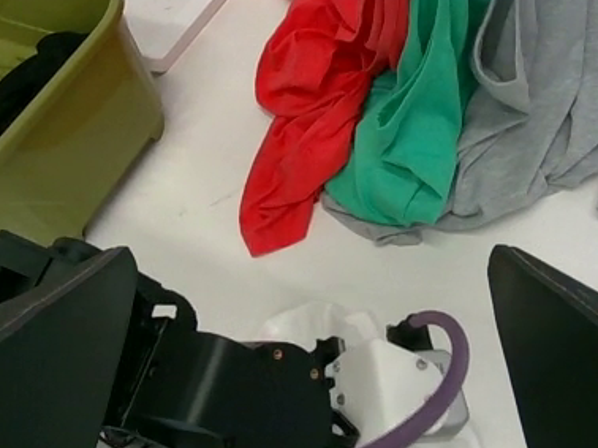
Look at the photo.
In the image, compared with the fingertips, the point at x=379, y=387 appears lower.
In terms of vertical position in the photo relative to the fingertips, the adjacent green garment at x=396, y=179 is further up.
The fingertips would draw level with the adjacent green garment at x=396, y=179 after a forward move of 26 centimeters.
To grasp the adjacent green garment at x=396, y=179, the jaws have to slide right.
